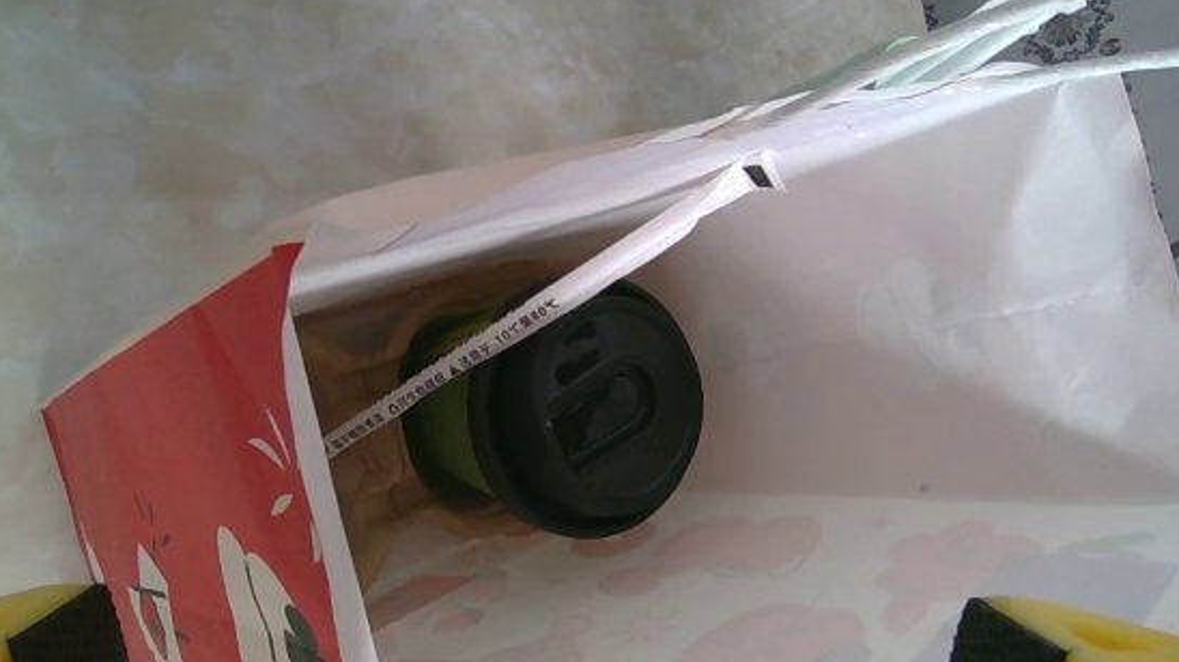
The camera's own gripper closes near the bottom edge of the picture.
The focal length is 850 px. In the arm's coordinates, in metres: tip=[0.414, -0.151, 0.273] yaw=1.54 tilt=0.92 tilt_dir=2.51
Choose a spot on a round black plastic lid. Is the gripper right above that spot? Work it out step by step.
Round black plastic lid: pixel (584, 415)
Spot straight below the gripper: (97, 570)
Gap right in the image ≈ 0.111 m
Gap up in the image ≈ 0.050 m
Image right, in the arm's axes = (cos(yaw), sin(yaw)) = (cos(1.54), sin(1.54)) = (0.031, 1.000)
Image up, in the arm's axes = (-sin(yaw), cos(yaw)) = (-1.000, 0.031)
Move = gap right × image right + gap up × image up = 0.111 × (0.031, 1.000) + 0.050 × (-1.000, 0.031) = (-0.047, 0.113) m
Target = tip + move = (0.414, -0.151) + (-0.047, 0.113) = (0.367, -0.038) m
Distance to move = √((-0.047)² + 0.113²) = 0.122 m
Lined up (within 0.02 m)? 0.122 ≥ 0.02, so no
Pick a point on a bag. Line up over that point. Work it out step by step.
Bag: pixel (915, 276)
Spot straight below the gripper: (97, 570)
Gap right in the image ≈ 0.171 m
Gap up in the image ≈ 0.088 m
Image right, in the arm's axes = (cos(yaw), sin(yaw)) = (cos(1.54), sin(1.54)) = (0.031, 1.000)
Image up, in the arm's axes = (-sin(yaw), cos(yaw)) = (-1.000, 0.031)
Move = gap right × image right + gap up × image up = 0.171 × (0.031, 1.000) + 0.088 × (-1.000, 0.031) = (-0.083, 0.174) m
Target = tip + move = (0.414, -0.151) + (-0.083, 0.174) = (0.331, 0.023) m
Distance to move = √((-0.083)² + 0.174²) = 0.193 m
Lined up before the move (within 0.02 m)? 0.193 ≥ 0.02, so no
